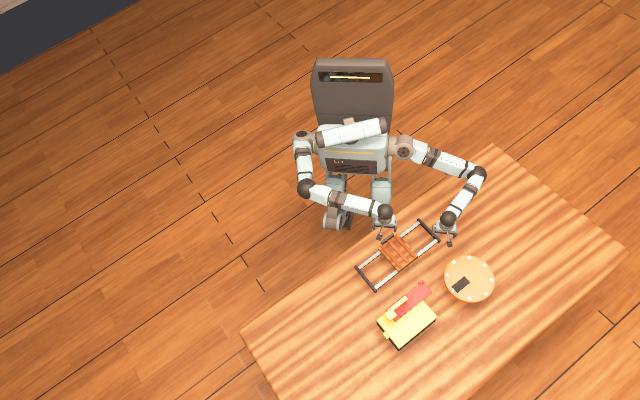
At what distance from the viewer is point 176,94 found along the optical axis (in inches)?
171.90

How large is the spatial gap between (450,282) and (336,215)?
3.065 ft

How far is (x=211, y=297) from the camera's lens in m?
3.22

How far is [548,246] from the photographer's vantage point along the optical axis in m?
2.29

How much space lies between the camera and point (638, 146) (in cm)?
334.1

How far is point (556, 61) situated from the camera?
387.6 centimetres

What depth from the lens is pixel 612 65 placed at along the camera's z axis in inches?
148.21

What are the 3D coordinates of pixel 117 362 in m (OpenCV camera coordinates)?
(-1.534, 1.231, 3.081)

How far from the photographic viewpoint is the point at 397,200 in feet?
11.18

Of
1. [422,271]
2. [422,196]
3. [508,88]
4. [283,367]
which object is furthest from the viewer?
[508,88]

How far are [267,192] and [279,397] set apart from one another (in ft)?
6.16

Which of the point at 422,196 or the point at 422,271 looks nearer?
the point at 422,271

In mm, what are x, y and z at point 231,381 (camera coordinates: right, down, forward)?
(-632, 1296, 2904)

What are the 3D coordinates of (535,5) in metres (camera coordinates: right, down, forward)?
(2.261, -2.040, 4.267)

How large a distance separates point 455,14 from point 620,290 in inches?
122.13

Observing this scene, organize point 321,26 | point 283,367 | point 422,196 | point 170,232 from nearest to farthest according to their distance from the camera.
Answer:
point 283,367
point 422,196
point 170,232
point 321,26

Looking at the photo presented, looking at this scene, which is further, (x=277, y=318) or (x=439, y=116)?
(x=439, y=116)

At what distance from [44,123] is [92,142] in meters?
0.73

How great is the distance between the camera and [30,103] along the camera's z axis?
4619 mm

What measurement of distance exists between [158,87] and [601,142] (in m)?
4.32

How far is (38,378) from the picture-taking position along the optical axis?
3105 millimetres

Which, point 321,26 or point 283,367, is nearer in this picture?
point 283,367

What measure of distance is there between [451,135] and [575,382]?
2.08 m
